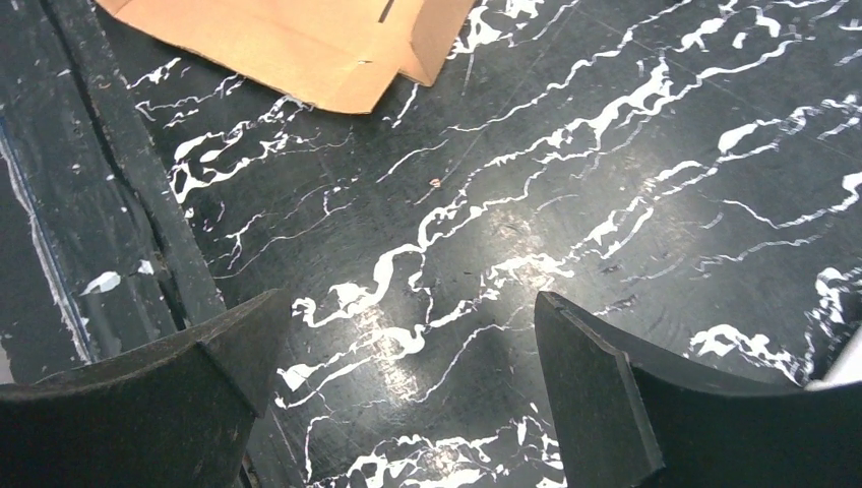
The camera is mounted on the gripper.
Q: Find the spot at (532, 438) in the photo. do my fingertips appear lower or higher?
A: Higher
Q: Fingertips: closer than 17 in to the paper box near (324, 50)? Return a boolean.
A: True
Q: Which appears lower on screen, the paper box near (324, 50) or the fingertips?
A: The fingertips
